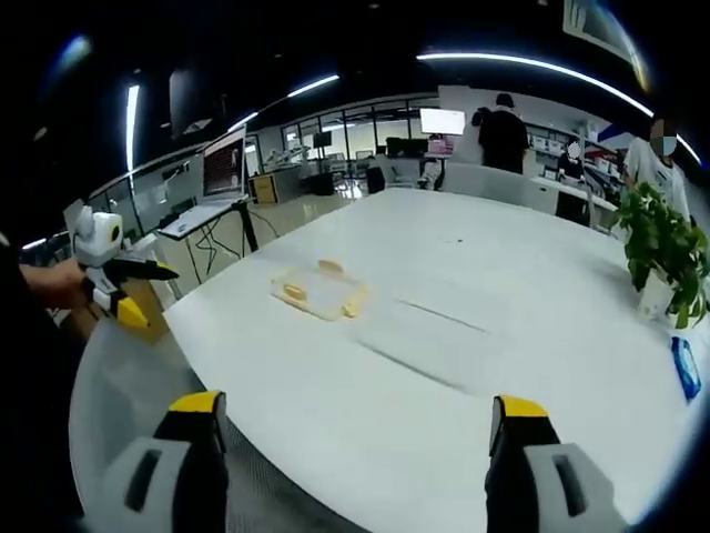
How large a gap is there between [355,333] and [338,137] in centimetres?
596.2

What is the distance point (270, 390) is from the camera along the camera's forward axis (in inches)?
10.22

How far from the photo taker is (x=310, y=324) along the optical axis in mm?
357

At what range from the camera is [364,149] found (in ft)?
16.058

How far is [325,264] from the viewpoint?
0.455 m

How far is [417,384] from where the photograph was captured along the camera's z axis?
250 mm

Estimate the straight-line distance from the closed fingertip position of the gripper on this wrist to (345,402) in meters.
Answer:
0.139

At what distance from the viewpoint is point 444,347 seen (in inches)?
11.48

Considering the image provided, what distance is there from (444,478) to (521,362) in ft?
0.601

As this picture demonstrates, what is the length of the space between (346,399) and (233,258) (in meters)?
2.680

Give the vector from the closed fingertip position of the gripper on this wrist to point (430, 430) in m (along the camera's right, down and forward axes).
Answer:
(0.066, 0.095, 0.072)

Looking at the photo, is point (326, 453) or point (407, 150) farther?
point (407, 150)

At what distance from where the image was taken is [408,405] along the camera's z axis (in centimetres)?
22.9

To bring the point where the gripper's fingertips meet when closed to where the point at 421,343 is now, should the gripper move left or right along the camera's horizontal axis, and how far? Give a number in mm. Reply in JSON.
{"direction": "right", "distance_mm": 76}

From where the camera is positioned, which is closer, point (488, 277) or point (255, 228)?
point (488, 277)

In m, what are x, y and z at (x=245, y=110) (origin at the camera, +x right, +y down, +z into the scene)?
(-2.591, -4.095, 3.866)

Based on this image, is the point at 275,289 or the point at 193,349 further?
the point at 275,289

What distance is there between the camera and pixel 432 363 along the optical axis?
0.272 metres

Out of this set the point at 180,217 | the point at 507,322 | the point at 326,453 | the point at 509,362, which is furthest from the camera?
the point at 180,217

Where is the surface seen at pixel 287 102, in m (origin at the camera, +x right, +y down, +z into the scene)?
(-1.738, -4.636, 4.399)

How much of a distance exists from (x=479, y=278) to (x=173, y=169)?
6425mm

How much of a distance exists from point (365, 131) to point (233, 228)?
12.393 feet

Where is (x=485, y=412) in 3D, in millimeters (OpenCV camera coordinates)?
(143, 141, 202)

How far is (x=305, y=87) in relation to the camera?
3177mm

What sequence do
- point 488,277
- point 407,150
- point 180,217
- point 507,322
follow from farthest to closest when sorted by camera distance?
1. point 407,150
2. point 180,217
3. point 488,277
4. point 507,322

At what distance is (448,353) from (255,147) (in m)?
6.447

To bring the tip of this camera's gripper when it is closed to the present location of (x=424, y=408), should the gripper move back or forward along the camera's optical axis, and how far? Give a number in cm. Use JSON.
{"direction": "forward", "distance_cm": 9.6}
